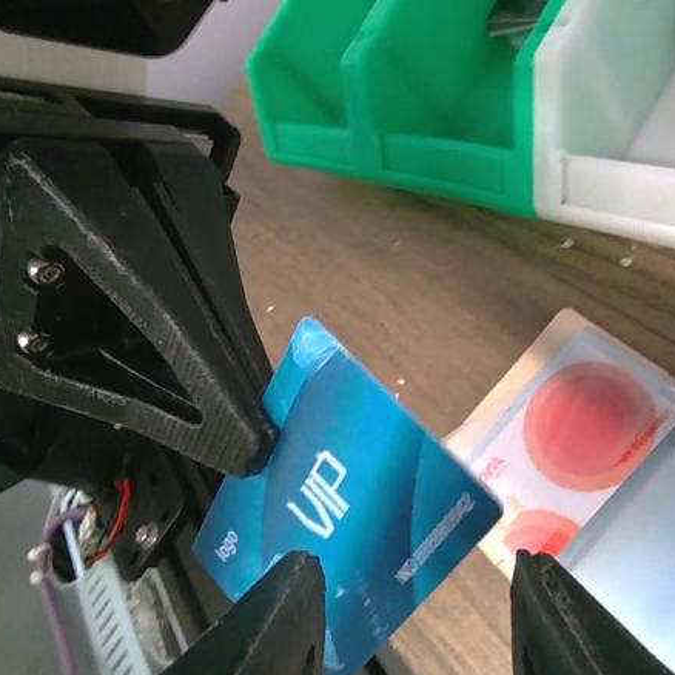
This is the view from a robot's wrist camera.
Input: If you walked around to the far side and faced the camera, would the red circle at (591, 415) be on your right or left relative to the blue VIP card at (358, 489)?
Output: Left.
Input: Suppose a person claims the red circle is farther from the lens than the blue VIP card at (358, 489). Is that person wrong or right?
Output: Right.
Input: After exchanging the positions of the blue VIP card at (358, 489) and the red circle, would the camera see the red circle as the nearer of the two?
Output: Yes.
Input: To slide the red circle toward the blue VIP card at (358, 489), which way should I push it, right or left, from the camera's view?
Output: Left.
